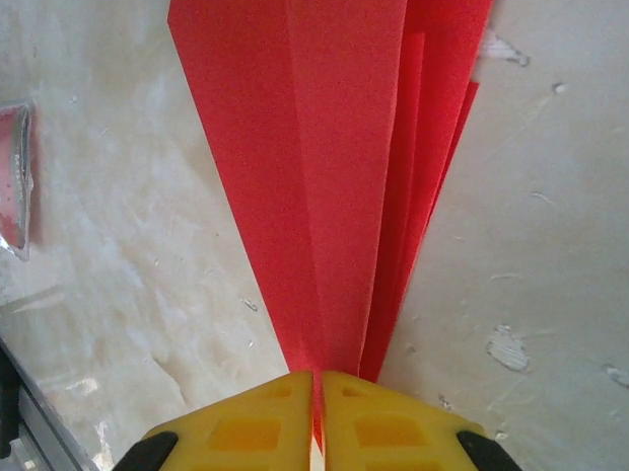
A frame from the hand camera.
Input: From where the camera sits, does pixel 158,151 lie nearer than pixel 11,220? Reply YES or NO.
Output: YES
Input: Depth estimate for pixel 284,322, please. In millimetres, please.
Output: 99 mm
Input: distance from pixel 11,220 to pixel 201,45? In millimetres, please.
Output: 187 mm
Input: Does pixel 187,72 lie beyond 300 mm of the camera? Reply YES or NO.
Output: NO
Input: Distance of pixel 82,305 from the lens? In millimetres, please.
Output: 193 mm
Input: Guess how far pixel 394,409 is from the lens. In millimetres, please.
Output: 70 mm
